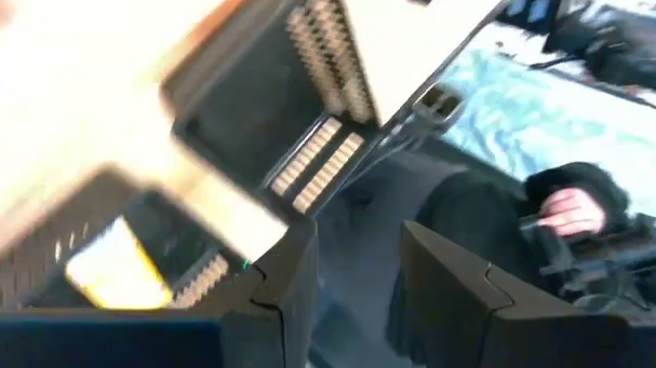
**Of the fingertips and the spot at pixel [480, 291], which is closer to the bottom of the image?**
The spot at pixel [480, 291]

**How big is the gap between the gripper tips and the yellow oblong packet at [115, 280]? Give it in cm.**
Approx. 18.9 centimeters

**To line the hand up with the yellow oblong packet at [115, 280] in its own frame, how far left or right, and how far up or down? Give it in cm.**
14.4 centimeters to the left; 8.3 centimeters down

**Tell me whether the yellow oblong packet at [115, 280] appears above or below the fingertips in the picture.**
Below

